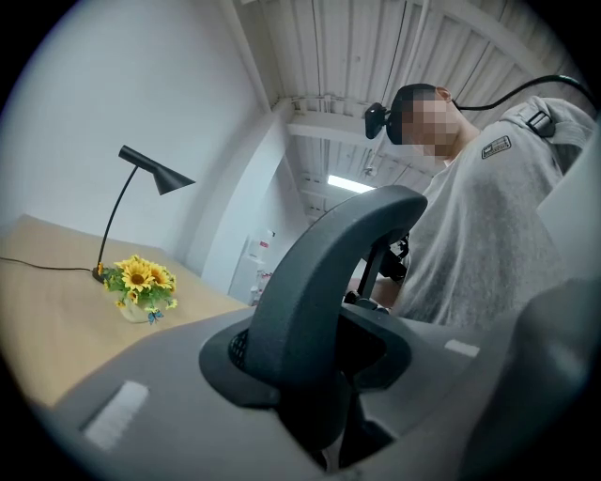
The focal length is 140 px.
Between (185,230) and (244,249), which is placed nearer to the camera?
(185,230)

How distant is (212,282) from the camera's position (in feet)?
4.029

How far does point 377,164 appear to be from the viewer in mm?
2112

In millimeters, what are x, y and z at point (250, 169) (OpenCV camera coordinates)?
(-522, -668, 1287)

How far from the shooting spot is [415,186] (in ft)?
7.035

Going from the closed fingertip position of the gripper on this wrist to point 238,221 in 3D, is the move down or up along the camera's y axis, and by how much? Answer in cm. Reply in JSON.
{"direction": "up", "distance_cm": 21.0}

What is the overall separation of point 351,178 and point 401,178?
0.995 meters

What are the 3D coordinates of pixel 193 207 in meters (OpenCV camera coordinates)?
(-0.969, -0.261, 1.067)

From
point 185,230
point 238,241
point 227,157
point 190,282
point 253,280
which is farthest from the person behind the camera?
point 253,280

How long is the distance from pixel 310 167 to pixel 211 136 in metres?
2.250

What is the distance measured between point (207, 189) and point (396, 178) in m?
2.891

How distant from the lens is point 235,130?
1153 millimetres

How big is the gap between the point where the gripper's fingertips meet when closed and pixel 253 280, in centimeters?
181.7

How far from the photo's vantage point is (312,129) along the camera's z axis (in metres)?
1.521

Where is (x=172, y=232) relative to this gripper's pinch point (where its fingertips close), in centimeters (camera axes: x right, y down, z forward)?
(-107.9, -8.5, 81.1)

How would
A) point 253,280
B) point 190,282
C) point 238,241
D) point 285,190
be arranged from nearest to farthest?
point 190,282 < point 238,241 < point 253,280 < point 285,190

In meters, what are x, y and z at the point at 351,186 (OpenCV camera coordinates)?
(0.748, -0.763, 2.029)

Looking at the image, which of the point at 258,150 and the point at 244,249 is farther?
the point at 244,249

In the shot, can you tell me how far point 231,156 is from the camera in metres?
1.261

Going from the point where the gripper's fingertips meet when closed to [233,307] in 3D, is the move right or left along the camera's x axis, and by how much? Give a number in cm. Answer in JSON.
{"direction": "left", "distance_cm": 33.4}

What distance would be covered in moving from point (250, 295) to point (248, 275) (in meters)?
0.264

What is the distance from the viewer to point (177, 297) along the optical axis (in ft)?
1.396

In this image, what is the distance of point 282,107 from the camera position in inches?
53.70

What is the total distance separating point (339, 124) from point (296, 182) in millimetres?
1799

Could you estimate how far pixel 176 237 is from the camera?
3.170 ft

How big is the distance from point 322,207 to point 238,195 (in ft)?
12.465
